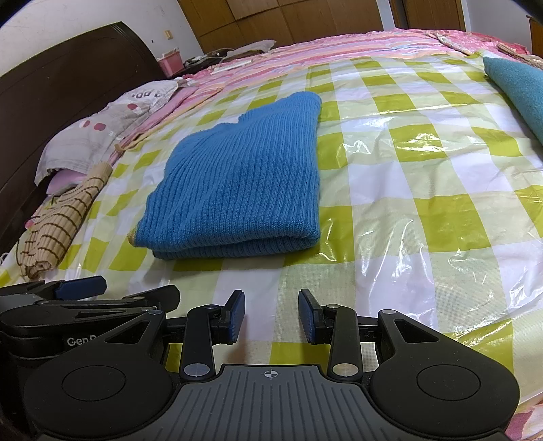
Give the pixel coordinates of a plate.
This photo doesn't show any plate.

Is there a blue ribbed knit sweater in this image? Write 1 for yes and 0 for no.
1

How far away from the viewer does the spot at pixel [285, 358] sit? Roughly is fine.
15 cm

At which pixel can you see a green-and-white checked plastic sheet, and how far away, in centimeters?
[424, 190], 19 cm

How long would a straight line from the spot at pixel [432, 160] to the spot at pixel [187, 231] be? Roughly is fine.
24 cm

